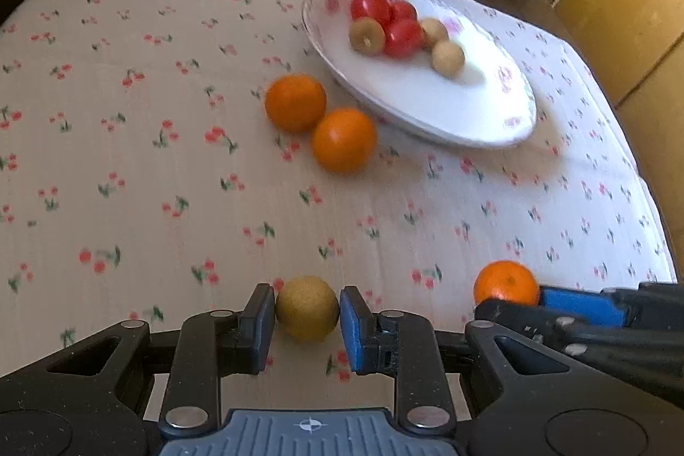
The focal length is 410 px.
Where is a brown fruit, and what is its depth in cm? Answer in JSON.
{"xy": [307, 308], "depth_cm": 14.2}
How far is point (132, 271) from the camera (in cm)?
16.1
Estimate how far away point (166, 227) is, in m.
0.177
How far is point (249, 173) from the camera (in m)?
0.206
